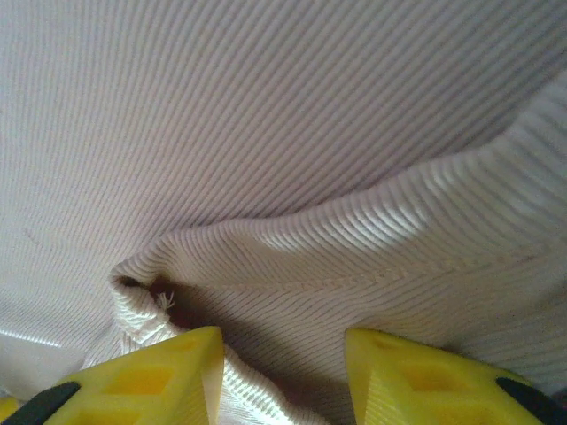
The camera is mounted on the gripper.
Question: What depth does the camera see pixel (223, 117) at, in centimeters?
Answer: Approx. 6.5 centimeters.

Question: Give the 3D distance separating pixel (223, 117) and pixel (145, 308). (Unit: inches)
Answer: Approx. 2.3 inches.

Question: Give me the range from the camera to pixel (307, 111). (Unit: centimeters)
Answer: Approx. 5.8 centimeters.

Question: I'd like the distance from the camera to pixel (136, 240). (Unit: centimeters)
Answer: Approx. 9.8 centimeters.

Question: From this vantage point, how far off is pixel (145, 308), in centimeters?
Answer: Approx. 9.4 centimeters.

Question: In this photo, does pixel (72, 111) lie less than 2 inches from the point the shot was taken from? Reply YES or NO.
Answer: NO.

